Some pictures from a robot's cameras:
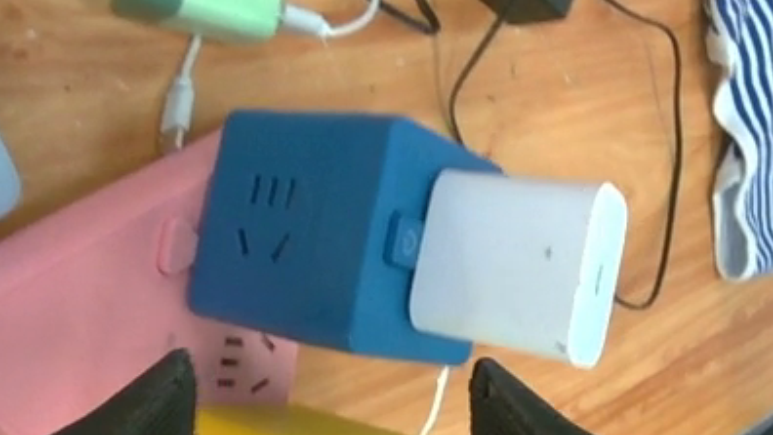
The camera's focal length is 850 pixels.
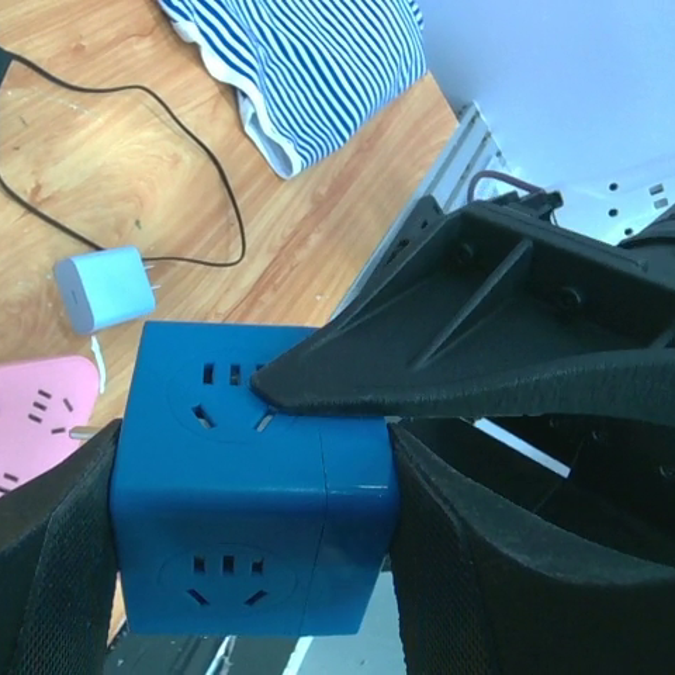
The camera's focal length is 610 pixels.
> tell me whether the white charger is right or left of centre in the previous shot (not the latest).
Right
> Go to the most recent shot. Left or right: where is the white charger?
Left
